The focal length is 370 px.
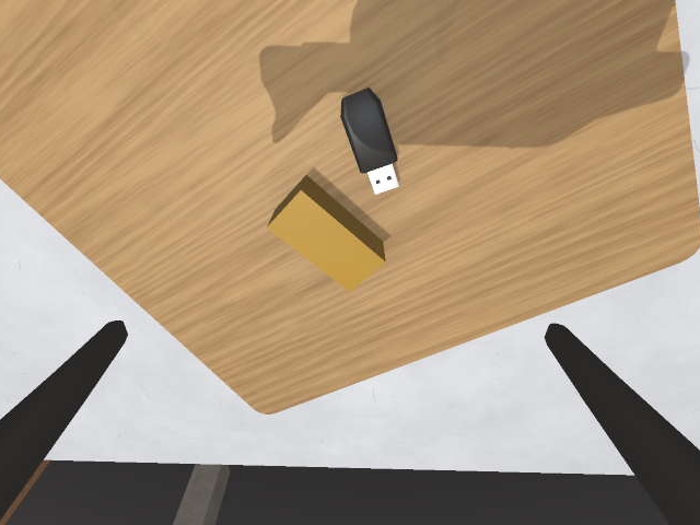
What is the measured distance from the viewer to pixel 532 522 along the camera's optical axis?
2279mm

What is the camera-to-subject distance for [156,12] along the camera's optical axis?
139 mm

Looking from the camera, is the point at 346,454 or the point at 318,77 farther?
the point at 346,454

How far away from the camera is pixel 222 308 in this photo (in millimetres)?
217

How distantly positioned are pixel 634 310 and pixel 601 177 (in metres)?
0.092

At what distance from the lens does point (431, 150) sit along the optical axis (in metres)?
0.167

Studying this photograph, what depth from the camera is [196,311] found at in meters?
0.218

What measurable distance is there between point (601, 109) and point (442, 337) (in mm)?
139

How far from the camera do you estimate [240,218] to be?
7.29 inches

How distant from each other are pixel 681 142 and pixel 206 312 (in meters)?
0.251

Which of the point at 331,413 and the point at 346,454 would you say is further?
the point at 346,454

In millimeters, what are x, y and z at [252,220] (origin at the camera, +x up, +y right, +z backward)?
(22, -51, -186)

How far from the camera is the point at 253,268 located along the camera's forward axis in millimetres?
201

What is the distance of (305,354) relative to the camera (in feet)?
0.775

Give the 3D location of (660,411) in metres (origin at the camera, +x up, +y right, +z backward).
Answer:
(-0.104, 0.214, -0.264)

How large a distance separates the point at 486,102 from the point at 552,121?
3.1 centimetres
